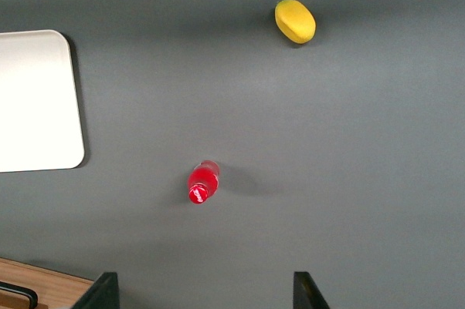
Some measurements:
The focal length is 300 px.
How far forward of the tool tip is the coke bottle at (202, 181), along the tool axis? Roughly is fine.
Approx. 33 cm
